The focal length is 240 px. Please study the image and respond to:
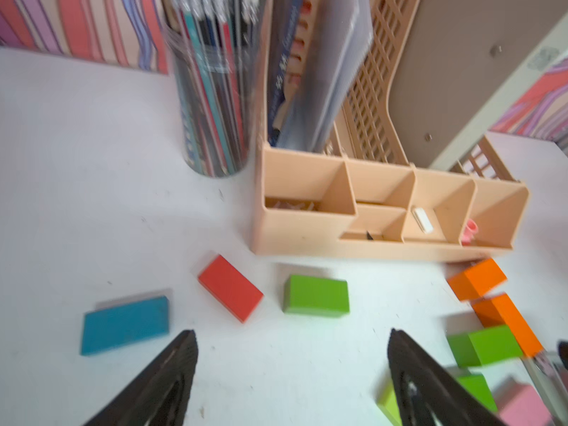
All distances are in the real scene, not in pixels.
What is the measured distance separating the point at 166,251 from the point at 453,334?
1.048ft

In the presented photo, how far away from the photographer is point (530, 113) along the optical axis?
0.537m

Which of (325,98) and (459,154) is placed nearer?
(325,98)

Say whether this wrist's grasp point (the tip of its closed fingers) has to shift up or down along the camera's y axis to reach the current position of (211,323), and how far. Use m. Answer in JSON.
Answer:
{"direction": "down", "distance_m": 0.047}

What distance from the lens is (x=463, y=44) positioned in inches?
8.41

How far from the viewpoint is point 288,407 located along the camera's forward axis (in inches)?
8.10

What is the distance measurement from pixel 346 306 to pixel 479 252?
0.191 meters

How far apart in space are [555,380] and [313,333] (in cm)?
27.7

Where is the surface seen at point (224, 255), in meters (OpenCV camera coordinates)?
(-0.063, 0.042, 0.258)

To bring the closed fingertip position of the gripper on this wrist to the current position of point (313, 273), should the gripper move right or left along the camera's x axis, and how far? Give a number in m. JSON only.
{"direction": "right", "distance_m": 0.031}

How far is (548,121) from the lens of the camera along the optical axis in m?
0.556

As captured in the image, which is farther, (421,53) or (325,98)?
(421,53)

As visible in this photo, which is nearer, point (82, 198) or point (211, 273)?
point (211, 273)

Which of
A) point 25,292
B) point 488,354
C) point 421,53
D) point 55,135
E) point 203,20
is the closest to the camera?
point 203,20

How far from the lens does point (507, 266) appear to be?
33.6 cm

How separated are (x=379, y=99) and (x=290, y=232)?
0.233 metres

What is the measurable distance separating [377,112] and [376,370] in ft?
0.956

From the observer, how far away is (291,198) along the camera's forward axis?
277 millimetres

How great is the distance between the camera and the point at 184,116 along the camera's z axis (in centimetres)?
24.8

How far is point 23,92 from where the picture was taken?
0.306 meters

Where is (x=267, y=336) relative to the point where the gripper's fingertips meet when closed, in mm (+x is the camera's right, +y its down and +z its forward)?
(-18, 61, 133)

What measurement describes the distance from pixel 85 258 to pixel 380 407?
30.1 cm

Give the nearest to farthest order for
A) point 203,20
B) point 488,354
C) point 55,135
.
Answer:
point 203,20
point 488,354
point 55,135

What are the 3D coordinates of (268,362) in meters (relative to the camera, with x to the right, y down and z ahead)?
(-0.014, 0.127, 0.219)

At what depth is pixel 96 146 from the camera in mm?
290

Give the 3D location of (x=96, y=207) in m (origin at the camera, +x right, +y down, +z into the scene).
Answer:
(-0.196, -0.006, 0.255)

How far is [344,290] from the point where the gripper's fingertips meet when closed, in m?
0.153
